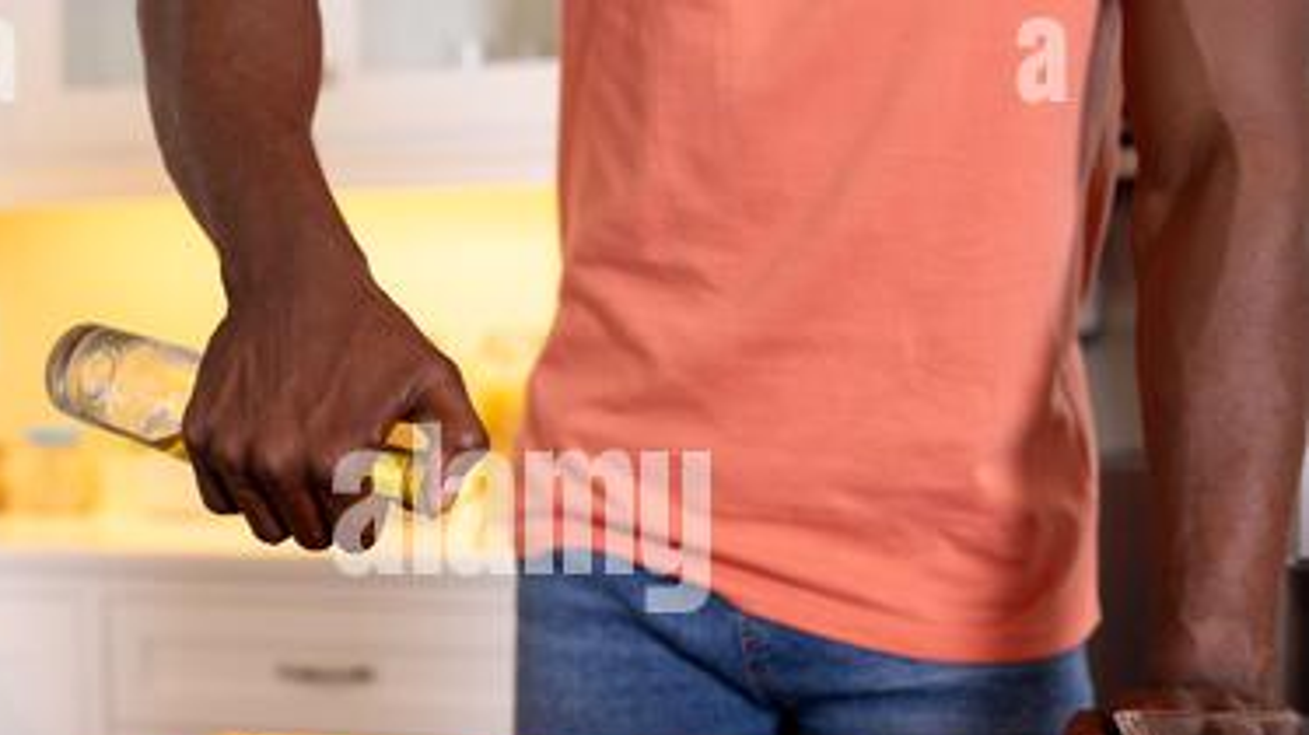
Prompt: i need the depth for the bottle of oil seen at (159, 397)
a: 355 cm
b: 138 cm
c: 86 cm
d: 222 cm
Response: b

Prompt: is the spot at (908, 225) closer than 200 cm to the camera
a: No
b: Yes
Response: b

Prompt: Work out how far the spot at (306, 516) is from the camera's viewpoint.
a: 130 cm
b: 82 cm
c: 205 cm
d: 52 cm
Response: a

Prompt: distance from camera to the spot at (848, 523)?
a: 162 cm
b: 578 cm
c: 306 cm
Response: a

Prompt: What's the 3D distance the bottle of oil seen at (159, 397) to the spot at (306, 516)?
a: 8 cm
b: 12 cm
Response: b

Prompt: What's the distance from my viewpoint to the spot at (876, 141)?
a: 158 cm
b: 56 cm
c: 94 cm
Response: a

